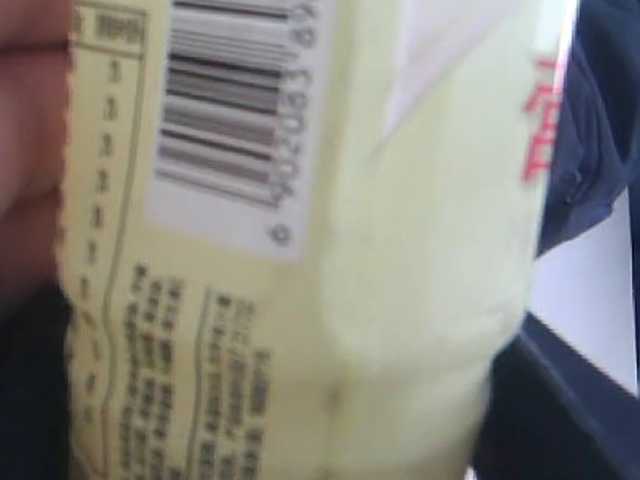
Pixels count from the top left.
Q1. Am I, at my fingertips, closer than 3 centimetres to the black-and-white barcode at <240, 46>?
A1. No

